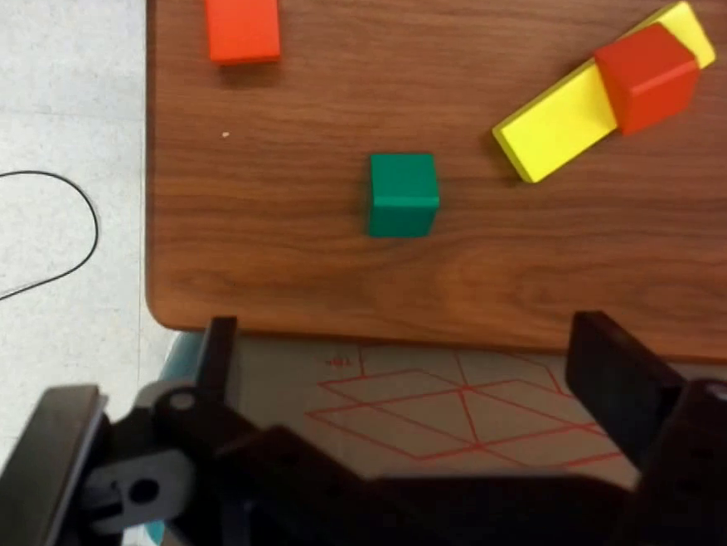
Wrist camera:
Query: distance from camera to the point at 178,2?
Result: 25.9 centimetres
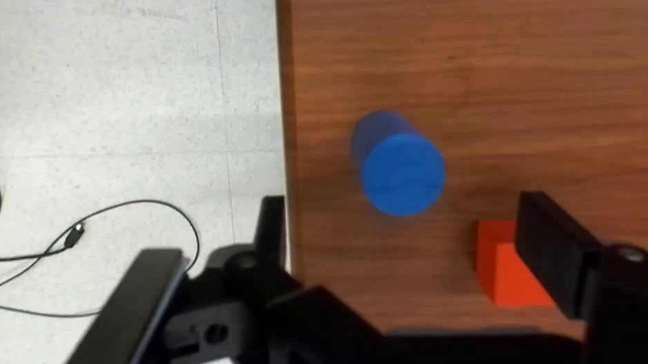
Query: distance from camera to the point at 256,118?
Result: 97.4 centimetres
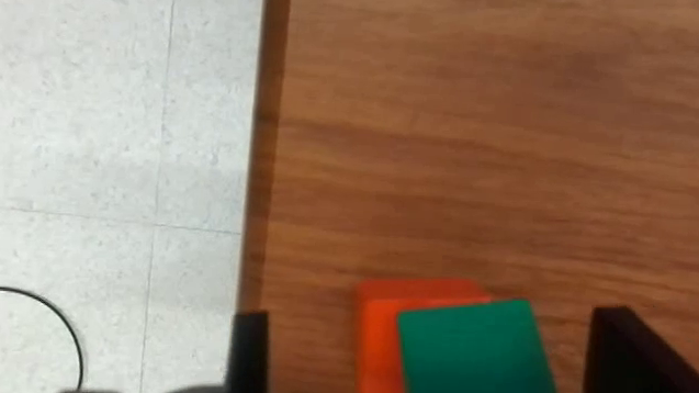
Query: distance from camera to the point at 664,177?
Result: 20.9 centimetres
